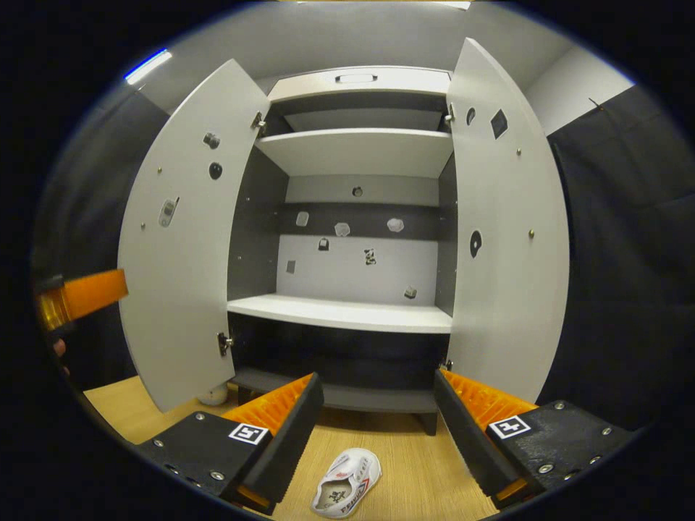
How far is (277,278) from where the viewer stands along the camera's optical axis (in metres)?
0.757

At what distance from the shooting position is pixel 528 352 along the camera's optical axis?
138mm

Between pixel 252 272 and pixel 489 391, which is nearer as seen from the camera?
pixel 489 391

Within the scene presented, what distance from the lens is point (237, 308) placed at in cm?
47.2

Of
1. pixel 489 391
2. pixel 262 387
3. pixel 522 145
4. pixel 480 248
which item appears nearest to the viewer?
pixel 489 391

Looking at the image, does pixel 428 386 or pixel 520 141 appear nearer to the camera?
pixel 520 141

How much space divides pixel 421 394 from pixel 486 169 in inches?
19.82

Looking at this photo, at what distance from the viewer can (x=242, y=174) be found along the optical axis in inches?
18.88

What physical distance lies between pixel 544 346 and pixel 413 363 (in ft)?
1.735

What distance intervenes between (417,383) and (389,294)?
0.316 m

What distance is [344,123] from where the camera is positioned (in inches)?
25.48

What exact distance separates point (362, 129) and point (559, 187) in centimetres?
47.6

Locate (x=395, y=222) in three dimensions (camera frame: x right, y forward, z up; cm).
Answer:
(14.8, 70.0, 13.5)

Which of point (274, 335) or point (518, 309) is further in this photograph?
point (274, 335)

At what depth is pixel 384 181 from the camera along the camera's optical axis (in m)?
0.711

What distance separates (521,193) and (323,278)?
0.626 m

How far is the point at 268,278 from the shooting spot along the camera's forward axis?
27.68 inches

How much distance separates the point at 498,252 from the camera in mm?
227

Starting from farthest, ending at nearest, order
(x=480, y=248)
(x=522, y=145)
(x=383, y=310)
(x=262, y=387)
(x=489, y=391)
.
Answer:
(x=383, y=310), (x=262, y=387), (x=480, y=248), (x=522, y=145), (x=489, y=391)

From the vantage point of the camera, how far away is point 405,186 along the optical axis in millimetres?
698

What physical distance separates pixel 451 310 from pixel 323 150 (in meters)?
0.565

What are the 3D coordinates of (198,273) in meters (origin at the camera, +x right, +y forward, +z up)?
(-0.288, 0.376, -0.025)

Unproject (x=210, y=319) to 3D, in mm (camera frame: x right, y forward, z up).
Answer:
(-291, 409, -135)
